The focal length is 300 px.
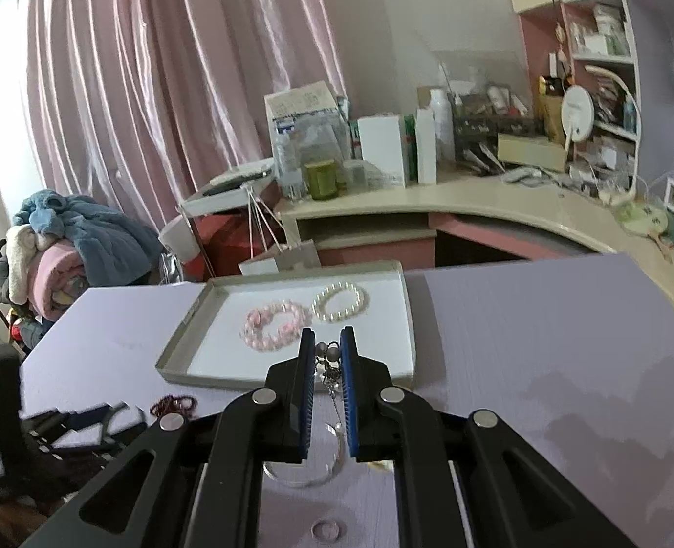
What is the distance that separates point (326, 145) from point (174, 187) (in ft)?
2.18

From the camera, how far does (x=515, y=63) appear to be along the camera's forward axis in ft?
2.41

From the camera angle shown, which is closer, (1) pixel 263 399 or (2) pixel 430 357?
(1) pixel 263 399

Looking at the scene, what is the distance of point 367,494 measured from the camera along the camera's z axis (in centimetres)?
19.0

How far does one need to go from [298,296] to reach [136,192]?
108.7 cm

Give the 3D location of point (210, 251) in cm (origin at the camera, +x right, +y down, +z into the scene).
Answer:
(-34.9, -6.1, 78.3)

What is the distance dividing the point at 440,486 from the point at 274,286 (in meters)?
0.41

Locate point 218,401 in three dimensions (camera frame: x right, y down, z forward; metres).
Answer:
(-0.126, 0.139, 0.286)

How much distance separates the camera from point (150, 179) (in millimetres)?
994

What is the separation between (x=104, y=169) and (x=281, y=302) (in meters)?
1.25

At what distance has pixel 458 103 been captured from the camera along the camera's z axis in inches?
29.87

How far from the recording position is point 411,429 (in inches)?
2.45

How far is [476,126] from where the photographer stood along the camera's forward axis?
0.79m

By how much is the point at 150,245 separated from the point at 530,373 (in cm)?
134.9

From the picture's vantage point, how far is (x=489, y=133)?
788mm

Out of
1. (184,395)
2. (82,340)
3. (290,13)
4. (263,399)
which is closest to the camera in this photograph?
(263,399)

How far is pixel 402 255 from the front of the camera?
78.2 centimetres

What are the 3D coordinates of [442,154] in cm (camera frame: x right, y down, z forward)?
(33.0, -36.5, 84.2)

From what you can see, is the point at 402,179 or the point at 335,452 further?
the point at 402,179

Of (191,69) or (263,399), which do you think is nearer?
(263,399)

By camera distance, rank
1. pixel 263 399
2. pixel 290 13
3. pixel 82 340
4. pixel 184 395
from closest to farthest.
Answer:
1. pixel 263 399
2. pixel 184 395
3. pixel 82 340
4. pixel 290 13

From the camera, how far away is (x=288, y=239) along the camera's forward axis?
74.7 centimetres

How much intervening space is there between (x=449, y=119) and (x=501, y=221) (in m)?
0.38
